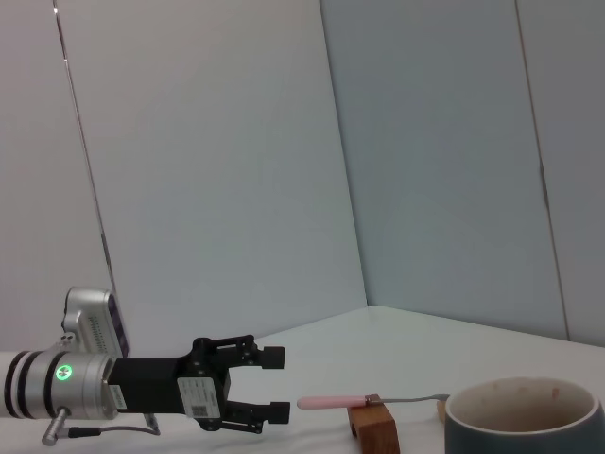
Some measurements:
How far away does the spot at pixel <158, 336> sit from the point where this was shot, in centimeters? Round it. The camera is 83 centimeters from the spot at pixel <158, 336>.
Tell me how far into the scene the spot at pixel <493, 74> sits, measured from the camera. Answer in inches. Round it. About 27 inches from the camera.
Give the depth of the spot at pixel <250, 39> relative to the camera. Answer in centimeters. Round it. The spot at pixel <250, 39> sits about 90 centimeters away.
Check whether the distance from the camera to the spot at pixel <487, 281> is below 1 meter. Yes.
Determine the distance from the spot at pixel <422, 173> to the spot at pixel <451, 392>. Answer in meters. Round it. approx 0.35 meters
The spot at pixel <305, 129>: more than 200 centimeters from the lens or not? No.
